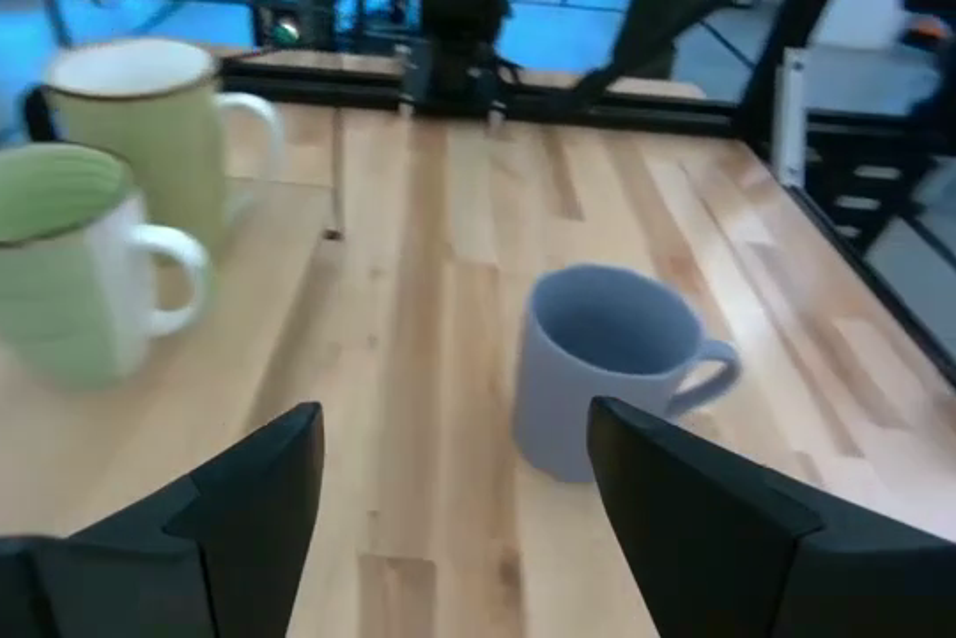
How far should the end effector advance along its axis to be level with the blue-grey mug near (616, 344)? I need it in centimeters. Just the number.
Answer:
20.3
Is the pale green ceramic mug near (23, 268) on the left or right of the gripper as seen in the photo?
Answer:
left
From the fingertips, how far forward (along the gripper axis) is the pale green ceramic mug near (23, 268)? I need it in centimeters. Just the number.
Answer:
12.7
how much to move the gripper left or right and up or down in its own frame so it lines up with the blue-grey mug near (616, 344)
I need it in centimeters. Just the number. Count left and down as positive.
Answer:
[-11.0, 6.5]
